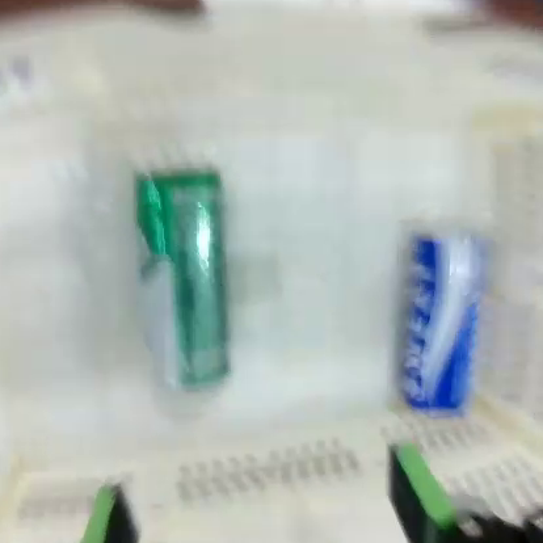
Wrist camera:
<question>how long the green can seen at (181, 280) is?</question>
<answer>around 5.0 in</answer>
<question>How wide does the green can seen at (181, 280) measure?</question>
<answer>It's about 1.9 in across.</answer>
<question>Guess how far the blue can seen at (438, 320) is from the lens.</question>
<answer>The camera is 12.0 in from the blue can seen at (438, 320).</answer>
